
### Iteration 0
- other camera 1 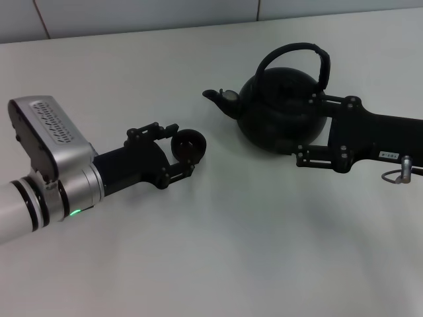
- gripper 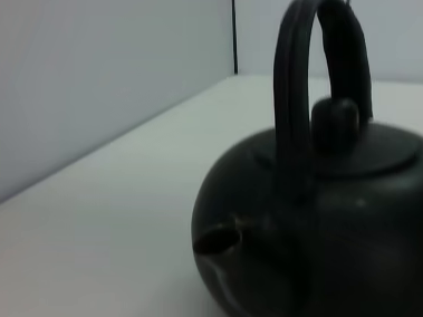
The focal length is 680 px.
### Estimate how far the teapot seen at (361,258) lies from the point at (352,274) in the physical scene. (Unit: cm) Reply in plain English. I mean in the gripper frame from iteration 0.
approx 0.7 centimetres

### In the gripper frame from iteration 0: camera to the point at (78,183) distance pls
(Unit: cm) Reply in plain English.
Depth: 51.8 centimetres.


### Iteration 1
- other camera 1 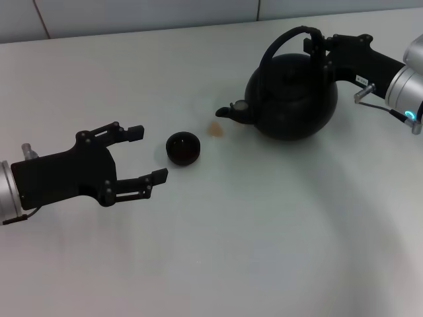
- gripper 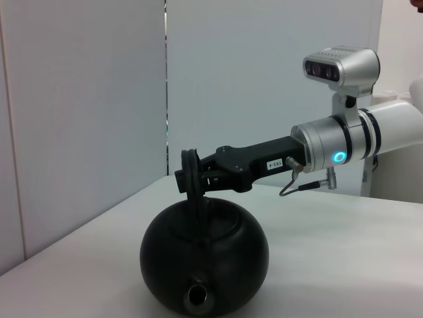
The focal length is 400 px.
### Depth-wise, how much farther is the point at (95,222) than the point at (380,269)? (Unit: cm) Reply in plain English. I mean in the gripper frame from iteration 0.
18.1 centimetres behind.

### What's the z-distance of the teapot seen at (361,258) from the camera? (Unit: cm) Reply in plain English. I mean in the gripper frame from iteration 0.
Depth: 27.0 centimetres.

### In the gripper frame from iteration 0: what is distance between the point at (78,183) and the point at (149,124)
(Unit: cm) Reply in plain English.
Straight line: 14.4 centimetres.

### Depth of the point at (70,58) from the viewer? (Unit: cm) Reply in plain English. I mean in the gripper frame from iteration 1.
Maybe 56.6 centimetres.

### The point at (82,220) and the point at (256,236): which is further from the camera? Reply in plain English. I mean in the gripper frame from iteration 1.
The farther one is the point at (82,220).

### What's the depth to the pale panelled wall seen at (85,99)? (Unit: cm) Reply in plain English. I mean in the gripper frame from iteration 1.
60.5 centimetres.

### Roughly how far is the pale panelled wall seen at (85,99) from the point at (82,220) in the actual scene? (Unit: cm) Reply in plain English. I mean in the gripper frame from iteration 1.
It's about 18.6 centimetres.

